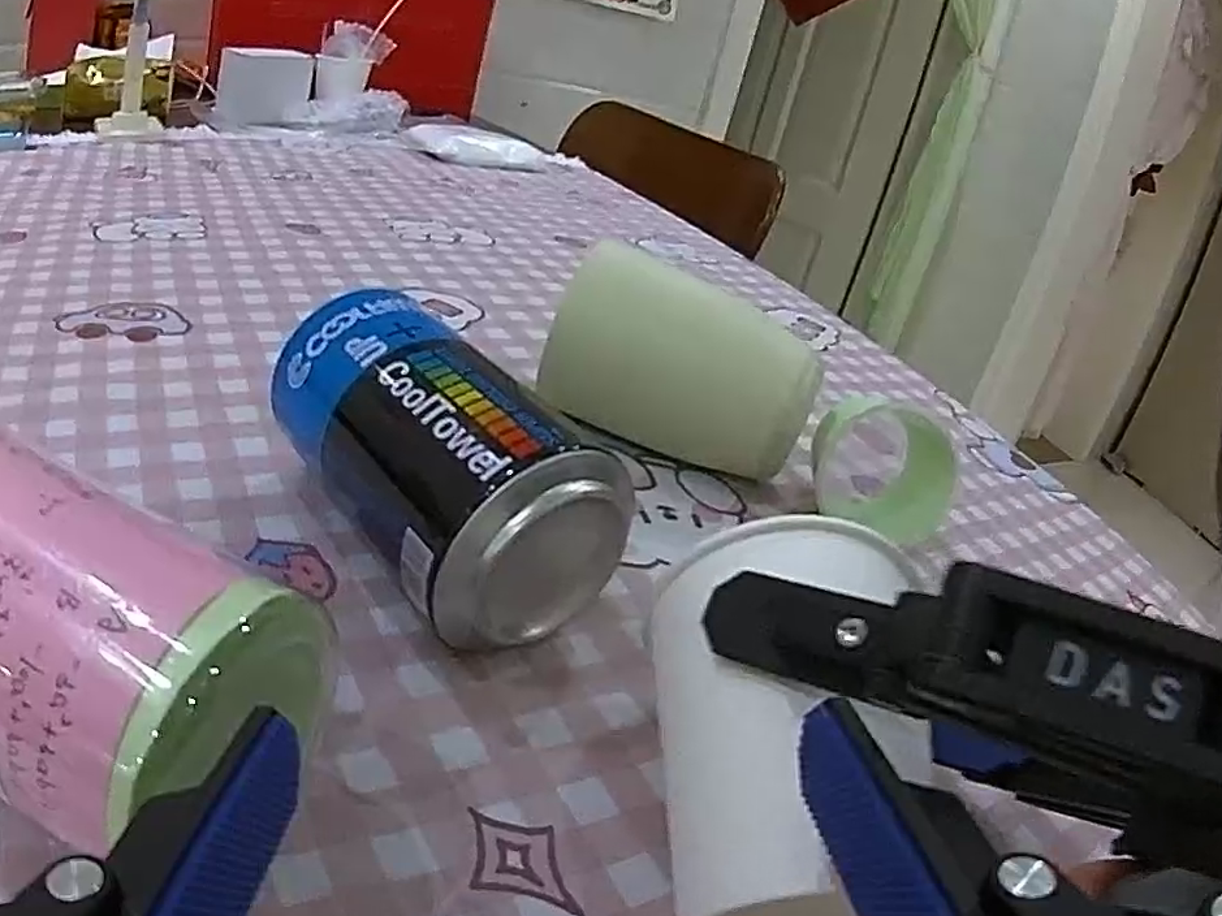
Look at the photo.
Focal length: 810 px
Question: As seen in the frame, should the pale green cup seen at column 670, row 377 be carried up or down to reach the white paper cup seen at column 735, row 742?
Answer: Down

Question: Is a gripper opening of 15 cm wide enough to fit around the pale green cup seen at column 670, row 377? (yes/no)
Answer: Yes

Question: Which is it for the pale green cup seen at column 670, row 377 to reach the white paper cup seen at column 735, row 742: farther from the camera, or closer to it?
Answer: Closer

